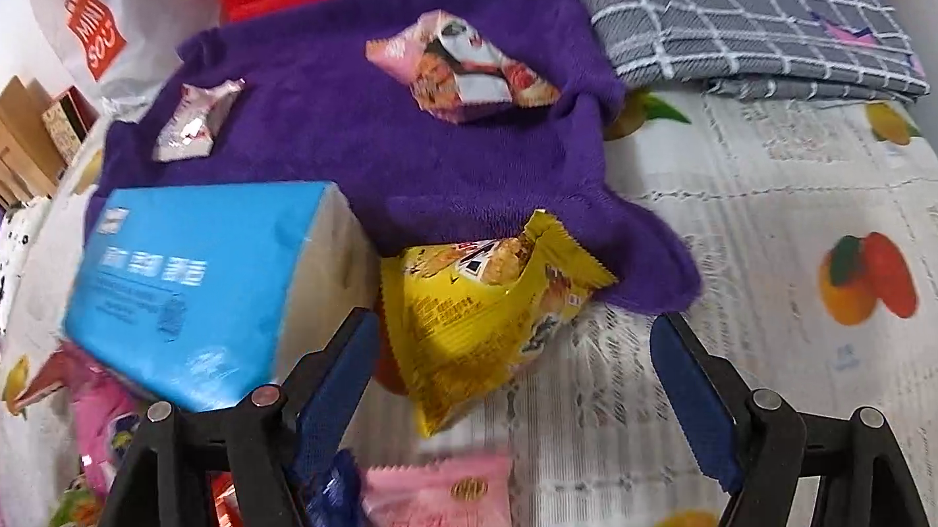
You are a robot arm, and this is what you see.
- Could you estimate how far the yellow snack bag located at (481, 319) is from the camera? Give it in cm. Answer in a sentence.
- Along the camera's viewing axis, the yellow snack bag located at (481, 319) is 12.0 centimeters out.
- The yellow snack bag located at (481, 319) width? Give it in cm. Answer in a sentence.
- The yellow snack bag located at (481, 319) has a width of 4.9 centimeters.
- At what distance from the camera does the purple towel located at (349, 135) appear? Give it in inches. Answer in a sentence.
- The depth of the purple towel located at (349, 135) is 8.6 inches.
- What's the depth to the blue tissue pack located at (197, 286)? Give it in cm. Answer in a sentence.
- From the lens, the blue tissue pack located at (197, 286) is about 10.0 centimeters away.
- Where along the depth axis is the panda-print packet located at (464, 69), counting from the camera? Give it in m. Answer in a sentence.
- The panda-print packet located at (464, 69) appears at a camera distance of 0.177 meters.
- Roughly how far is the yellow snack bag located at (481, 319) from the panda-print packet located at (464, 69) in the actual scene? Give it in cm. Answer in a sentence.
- The panda-print packet located at (464, 69) lies at a distance from the yellow snack bag located at (481, 319) of about 11.3 centimeters.
